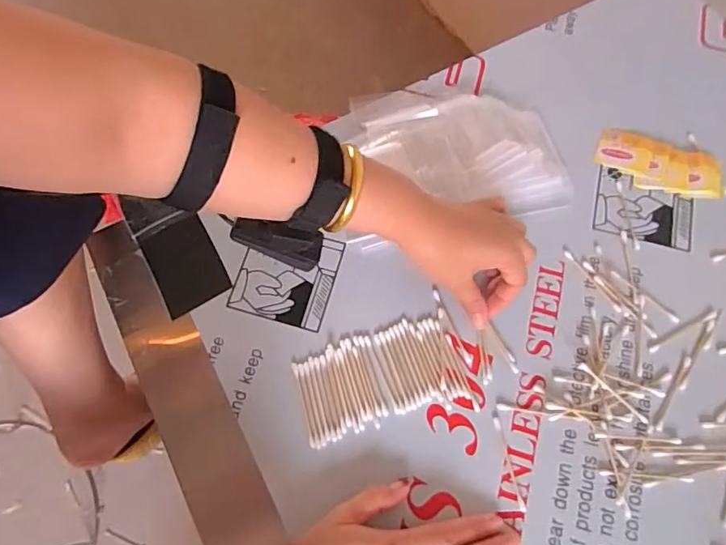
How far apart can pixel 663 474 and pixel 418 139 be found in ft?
1.186

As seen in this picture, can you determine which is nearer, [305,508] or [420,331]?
[305,508]

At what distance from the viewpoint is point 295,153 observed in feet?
1.048

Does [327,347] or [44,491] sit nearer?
[327,347]

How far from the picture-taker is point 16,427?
2.799 feet

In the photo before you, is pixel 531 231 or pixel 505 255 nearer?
pixel 505 255

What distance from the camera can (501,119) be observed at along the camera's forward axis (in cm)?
52.7

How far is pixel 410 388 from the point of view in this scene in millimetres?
435

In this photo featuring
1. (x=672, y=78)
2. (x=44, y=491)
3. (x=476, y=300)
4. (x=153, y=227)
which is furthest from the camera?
(x=44, y=491)

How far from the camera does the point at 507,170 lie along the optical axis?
49.9 cm

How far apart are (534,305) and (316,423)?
0.223m

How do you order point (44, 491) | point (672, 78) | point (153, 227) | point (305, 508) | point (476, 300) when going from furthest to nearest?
point (44, 491) → point (672, 78) → point (153, 227) → point (476, 300) → point (305, 508)

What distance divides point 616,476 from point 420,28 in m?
1.082

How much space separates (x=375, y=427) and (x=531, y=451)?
13.0 centimetres

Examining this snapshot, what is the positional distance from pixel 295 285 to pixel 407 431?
0.539 feet

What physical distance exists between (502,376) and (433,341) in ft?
0.216

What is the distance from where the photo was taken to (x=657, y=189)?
0.513 meters

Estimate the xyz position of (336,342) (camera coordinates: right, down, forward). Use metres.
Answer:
(-0.024, 0.063, 0.449)

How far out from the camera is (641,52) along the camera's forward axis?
58.3 centimetres

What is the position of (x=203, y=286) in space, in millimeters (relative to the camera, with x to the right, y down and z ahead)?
(-150, 13, 472)

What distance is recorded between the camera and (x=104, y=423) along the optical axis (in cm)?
54.3

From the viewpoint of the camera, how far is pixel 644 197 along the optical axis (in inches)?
20.14

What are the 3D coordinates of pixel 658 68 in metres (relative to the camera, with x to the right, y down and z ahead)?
(0.324, -0.224, 0.574)
